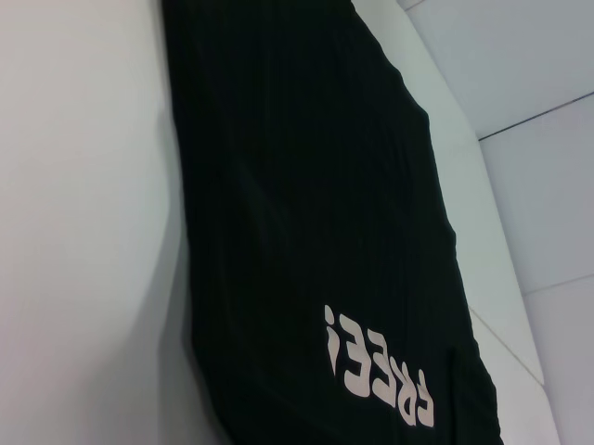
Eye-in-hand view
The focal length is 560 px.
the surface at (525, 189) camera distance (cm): 116.2
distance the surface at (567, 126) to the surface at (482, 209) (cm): 32.6
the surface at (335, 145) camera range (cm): 48.2
